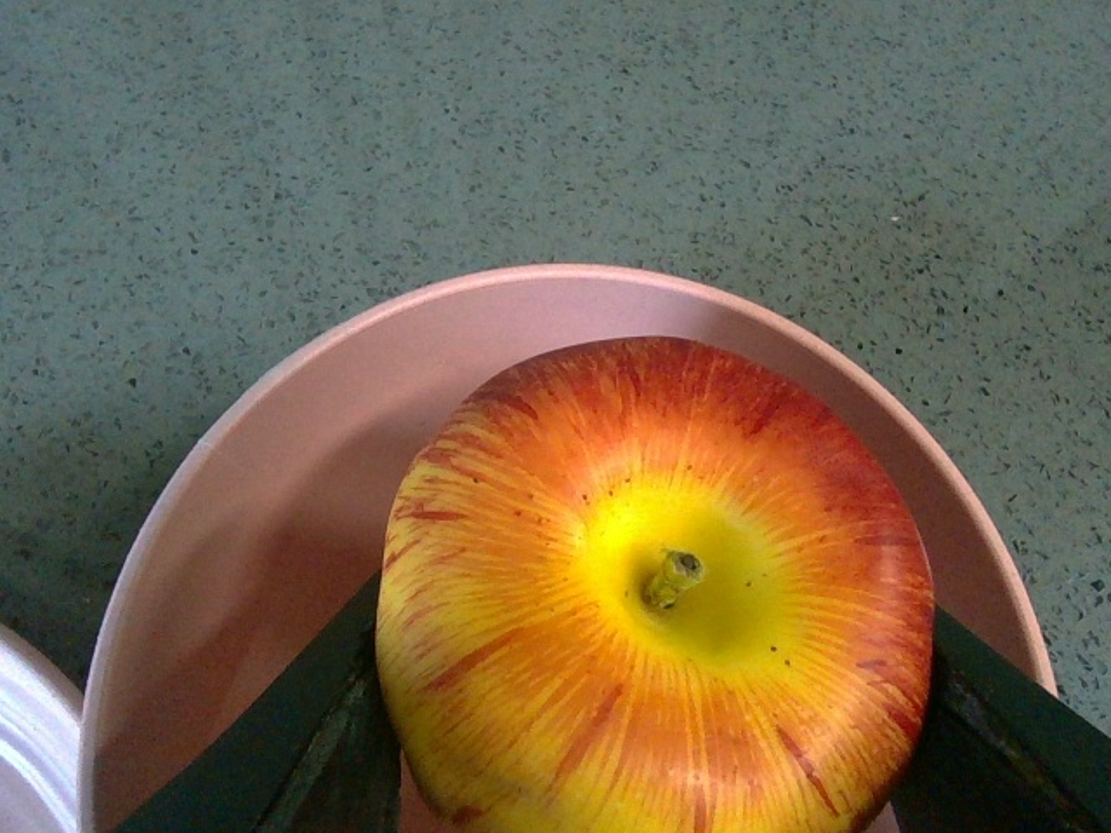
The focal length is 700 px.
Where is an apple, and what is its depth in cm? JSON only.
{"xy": [657, 599], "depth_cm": 7.4}
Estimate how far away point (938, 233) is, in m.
0.214
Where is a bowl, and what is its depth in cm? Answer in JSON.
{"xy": [256, 542], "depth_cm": 11.2}
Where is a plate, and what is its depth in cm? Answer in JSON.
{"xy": [40, 701], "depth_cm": 11.0}
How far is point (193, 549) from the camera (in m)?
0.101
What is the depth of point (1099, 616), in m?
0.164
